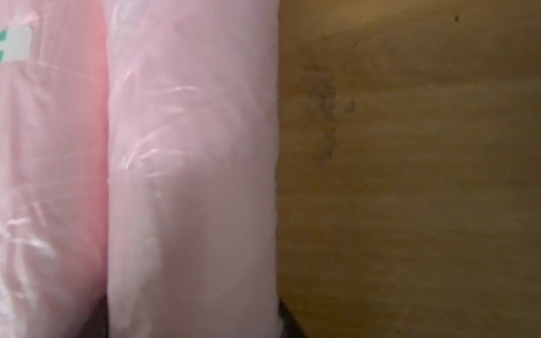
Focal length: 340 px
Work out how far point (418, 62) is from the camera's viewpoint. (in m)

0.114 m

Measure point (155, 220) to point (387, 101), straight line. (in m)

0.080 m

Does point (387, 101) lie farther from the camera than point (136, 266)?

yes

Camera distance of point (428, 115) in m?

0.113 m

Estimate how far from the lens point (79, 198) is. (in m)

0.081 m

